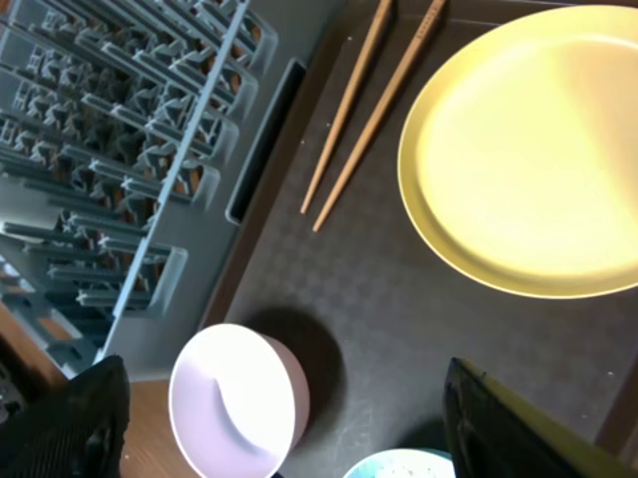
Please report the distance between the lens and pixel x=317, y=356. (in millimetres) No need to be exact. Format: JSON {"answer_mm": 344}
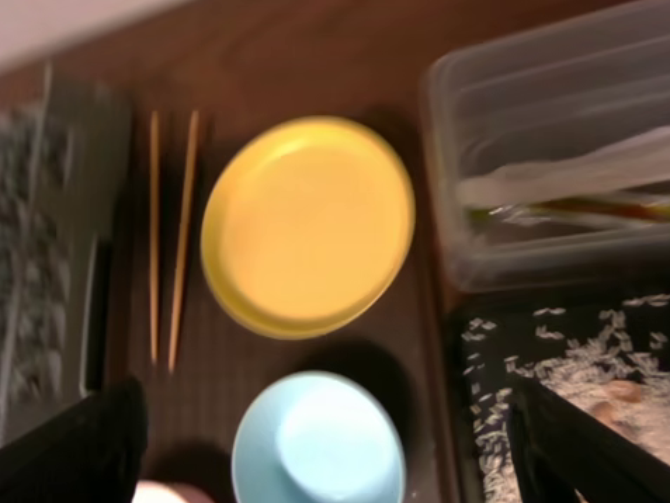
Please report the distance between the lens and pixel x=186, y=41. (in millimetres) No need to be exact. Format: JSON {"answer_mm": 501}
